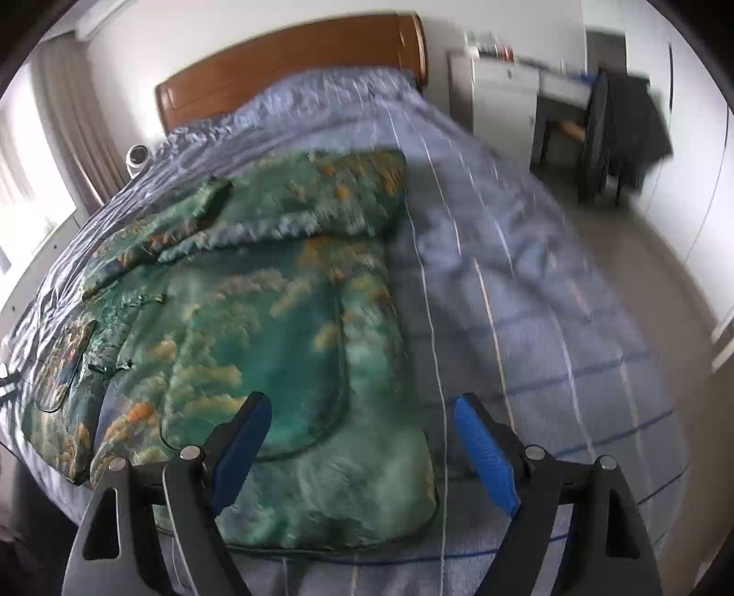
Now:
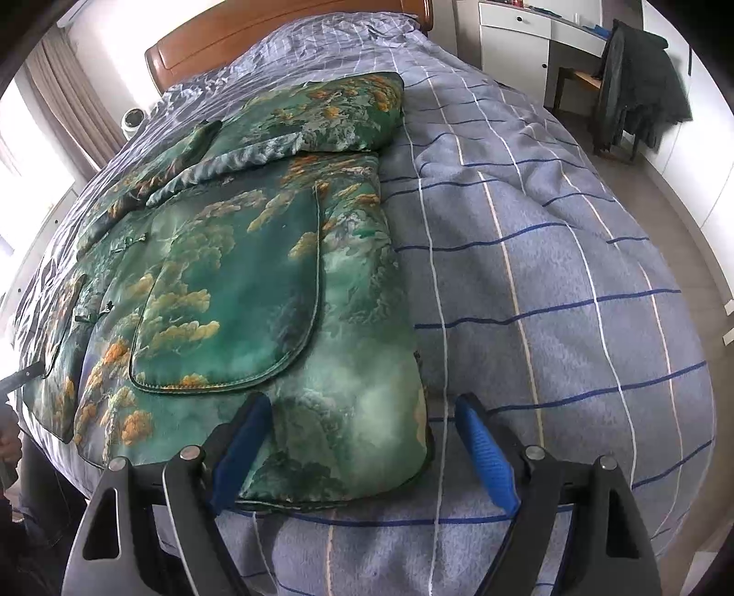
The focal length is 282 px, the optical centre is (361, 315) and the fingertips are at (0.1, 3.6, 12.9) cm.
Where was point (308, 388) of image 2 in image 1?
[338, 456]
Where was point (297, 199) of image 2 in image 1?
[316, 287]
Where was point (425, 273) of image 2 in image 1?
[428, 359]
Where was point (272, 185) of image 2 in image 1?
[289, 266]
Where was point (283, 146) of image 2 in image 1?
[297, 226]
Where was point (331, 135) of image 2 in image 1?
[342, 218]
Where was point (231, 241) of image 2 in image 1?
[257, 323]
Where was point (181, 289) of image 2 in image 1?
[210, 362]
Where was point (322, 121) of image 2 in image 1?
[333, 202]
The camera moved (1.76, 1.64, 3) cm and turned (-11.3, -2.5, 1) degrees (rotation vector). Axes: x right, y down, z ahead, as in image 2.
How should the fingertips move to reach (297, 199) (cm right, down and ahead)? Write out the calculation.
In image 1: (316, 287)
Lens distortion: too large to triangulate
Depth by eye ≈ 17.7 cm
Right of the camera ≈ -4.4 cm
Down from the camera ≈ -7.9 cm
From the fingertips = (right, down, depth) - fingertips = (-4.4, -7.9, 17.7) - (0.1, 3.6, 12.9) = (-4.5, -11.5, 4.8) cm
Is that point where the fingertips would close? no
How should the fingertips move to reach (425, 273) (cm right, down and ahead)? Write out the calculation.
In image 1: (428, 359)
Lens distortion: small
Corrected for the turn = (428, 359) rotated by (11.3, 2.5, -1) degrees = (441, 302)
Parallax in y = 302 - 273 = 29 px
Pixels from centre = 302 - 315 = -13 px
Depth = (focal length · move down - pixels from centre · move ahead) / parallax = (282 · 1.64 - (-13) · 3) / 29 = (462.48 - (-39)) / 29 = 501.48 / 29 = 17.3 cm
Right of the camera = (x - centre x) · depth / focal length = (425 - 361) · 17.3 / 282 = 3.9 cm
Down from the camera = (y - centre y) · depth / focal length = (273 - 315) · 17.3 / 282 = -2.6 cm
From the fingertips = (right, down, depth) - fingertips = (3.9, -2.6, 17.3) - (0.1, 3.6, 12.9) = (3.8, -6.2, 4.4) cm
Is that point where the fingertips would close? no
